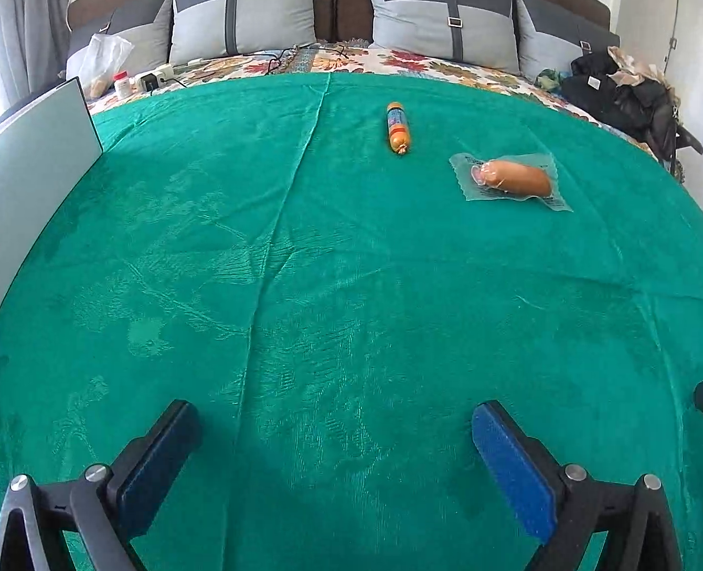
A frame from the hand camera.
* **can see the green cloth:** Yes.
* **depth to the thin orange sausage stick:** 230 millimetres.
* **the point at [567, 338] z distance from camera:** 132 millimetres.
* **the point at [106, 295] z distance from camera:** 137 millimetres.
